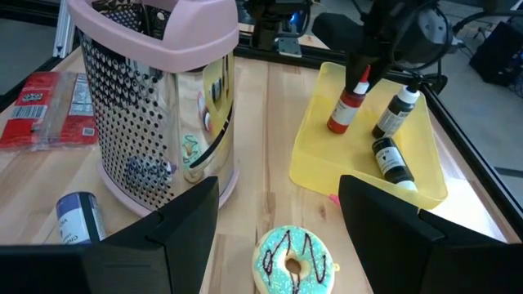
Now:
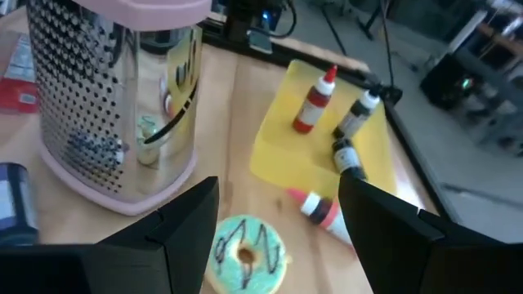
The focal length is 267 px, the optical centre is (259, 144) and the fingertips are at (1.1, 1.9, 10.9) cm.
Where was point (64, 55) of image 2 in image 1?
[118, 89]
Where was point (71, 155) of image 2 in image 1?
[128, 181]
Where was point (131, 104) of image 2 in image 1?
[175, 127]
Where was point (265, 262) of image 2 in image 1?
[312, 272]
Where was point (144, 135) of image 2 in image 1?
[188, 154]
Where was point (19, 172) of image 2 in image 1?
[89, 200]
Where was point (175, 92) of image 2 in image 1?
[212, 109]
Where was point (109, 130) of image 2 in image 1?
[158, 155]
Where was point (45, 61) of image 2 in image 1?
[102, 96]
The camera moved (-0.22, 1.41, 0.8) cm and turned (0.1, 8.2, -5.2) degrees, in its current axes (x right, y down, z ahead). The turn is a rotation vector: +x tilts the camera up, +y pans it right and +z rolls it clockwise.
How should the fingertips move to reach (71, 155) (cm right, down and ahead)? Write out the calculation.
In image 1: (128, 181)
Lens distortion: small
With the camera's turn undone = (128, 181) rotated by (-0.1, -8.2, 5.2) degrees = (73, 170)
Disparity in y = 170 − 155 = 15 px
Pixels from centre = 170 − 144 = 26 px
Depth = (focal length × move down − pixels from centre × move ahead) ÷ disparity = (267 × 1.41 − 26 × 0.8) ÷ 15 = (376.47 − 20.8) ÷ 15 = 355.67 ÷ 15 = 23.7 cm
Right of the camera ≈ -16.9 cm
Down from the camera ≈ 1.0 cm
From the fingertips = (right, down, depth) − fingertips = (-16.9, 1.0, 23.7) − (1.1, 1.9, 10.9) = (-18.0, -0.9, 12.8) cm
Between the fingers? no
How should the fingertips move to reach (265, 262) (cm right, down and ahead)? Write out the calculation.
In image 1: (312, 272)
Lens distortion: small
With the camera's turn undone = (312, 272) rotated by (-0.1, -8.2, 5.2) degrees = (262, 273)
Disparity in y = 273 − 262 = 11 px
Pixels from centre = 273 − 144 = 129 px
Depth = (focal length × move down − pixels from centre × move ahead) ÷ disparity = (267 × 1.41 − 129 × 0.8) ÷ 11 = (376.47 − 103.2) ÷ 11 = 273.27 ÷ 11 = 24.8 cm
Right of the camera ≈ 0.5 cm
Down from the camera ≈ 11.1 cm
From the fingertips = (right, down, depth) − fingertips = (0.5, 11.1, 24.8) − (1.1, 1.9, 10.9) = (-0.6, 9.2, 13.9) cm
Between the fingers? no
